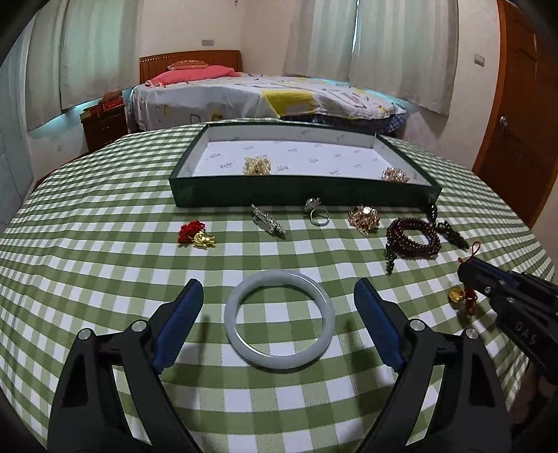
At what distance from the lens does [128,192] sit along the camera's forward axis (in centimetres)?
22.6

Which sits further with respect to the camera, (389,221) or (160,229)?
(389,221)

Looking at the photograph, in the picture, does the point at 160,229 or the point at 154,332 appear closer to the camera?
the point at 154,332

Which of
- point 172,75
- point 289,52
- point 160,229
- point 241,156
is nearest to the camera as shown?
point 160,229

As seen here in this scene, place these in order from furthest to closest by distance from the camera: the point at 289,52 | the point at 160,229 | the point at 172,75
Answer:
the point at 289,52 → the point at 172,75 → the point at 160,229

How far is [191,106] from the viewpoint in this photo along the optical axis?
775 mm

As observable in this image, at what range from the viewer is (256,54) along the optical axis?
206.7 centimetres

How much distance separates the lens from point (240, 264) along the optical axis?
0.528 feet

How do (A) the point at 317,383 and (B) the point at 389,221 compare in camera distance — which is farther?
(B) the point at 389,221

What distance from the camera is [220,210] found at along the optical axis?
209 millimetres

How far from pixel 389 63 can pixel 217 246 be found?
72.59 inches

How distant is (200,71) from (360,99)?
1577mm

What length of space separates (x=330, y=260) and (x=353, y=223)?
0.058 metres

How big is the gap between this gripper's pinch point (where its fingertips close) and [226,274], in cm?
4.5

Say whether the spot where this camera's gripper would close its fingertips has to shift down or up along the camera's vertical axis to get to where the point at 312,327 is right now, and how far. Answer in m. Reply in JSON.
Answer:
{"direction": "down", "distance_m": 0.031}

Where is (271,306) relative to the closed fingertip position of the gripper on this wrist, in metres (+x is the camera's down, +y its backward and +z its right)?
(0.020, -0.006, -0.005)

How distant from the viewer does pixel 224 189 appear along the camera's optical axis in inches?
7.78

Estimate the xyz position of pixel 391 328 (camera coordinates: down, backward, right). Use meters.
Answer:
(0.041, -0.070, 0.045)

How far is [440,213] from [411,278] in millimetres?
155

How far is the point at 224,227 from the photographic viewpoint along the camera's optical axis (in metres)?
0.191

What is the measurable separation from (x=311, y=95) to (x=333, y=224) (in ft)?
2.046

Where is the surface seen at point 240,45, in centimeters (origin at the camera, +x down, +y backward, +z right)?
(-241.9, -212.0, -51.7)

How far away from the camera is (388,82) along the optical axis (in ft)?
4.092

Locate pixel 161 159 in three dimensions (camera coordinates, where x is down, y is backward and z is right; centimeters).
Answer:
(-10.8, -30.4, -19.4)

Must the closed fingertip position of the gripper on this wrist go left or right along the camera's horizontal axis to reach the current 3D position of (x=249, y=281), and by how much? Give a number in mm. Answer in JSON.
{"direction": "left", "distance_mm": 20}

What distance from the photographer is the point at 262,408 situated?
0.275 feet

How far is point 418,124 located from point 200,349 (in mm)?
1901
